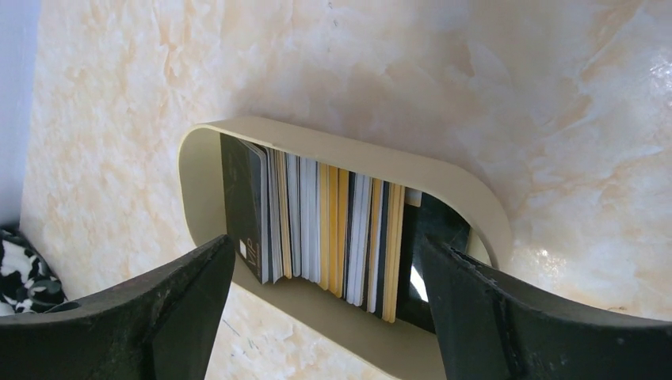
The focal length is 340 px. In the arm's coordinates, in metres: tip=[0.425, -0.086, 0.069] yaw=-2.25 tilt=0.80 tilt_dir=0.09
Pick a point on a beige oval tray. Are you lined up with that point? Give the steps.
Beige oval tray: pixel (395, 346)
Going straight down, the gripper lands at: (359, 219)
Gap right in the picture ≈ 0.026 m
Gap up in the picture ≈ -0.063 m
Picture right, in the arm's axes = (cos(yaw), sin(yaw)) = (cos(-2.25), sin(-2.25)) = (-0.628, -0.778)
Picture up, in the arm's axes = (-sin(yaw), cos(yaw)) = (0.778, -0.628)
Move = gap right * picture right + gap up * picture up = 0.026 * (-0.628, -0.778) + (-0.063) * (0.778, -0.628) = (-0.065, 0.019) m
Goal = tip + move = (0.425, -0.086) + (-0.065, 0.019) = (0.360, -0.067) m
Distance to move = sqrt((-0.065)^2 + 0.019^2) = 0.068 m
Lined up (within 0.02 m)? 0.068 >= 0.02, so no
